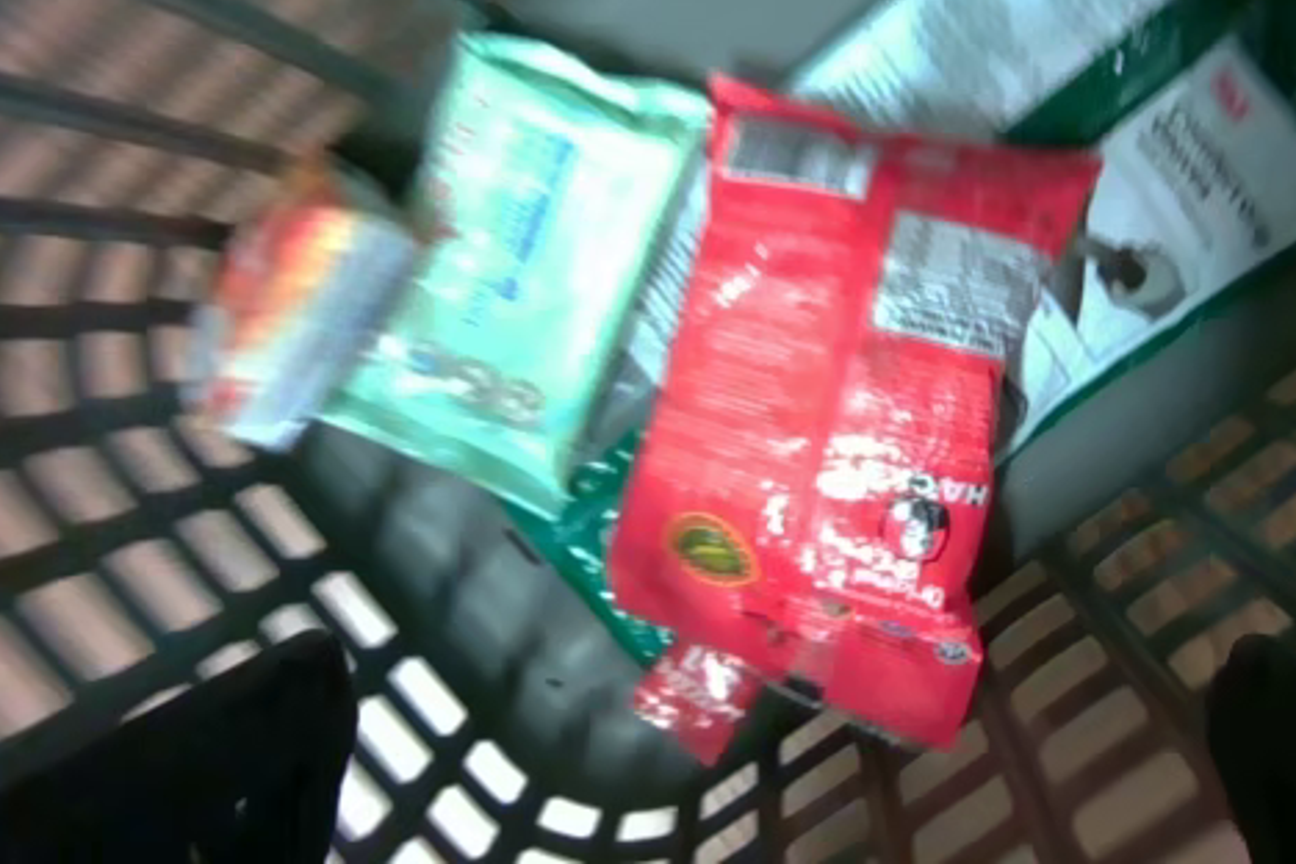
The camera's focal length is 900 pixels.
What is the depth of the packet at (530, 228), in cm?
26.6
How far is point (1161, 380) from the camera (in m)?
0.269
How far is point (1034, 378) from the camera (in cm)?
26.8
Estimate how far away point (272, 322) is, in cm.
23.7
